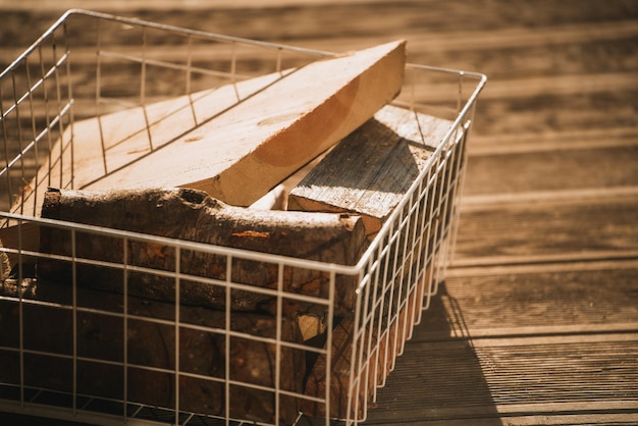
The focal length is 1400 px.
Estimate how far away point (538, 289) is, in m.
1.236
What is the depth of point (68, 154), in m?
1.225
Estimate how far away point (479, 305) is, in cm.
121.4
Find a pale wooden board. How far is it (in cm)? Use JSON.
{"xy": [273, 129], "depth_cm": 108.8}
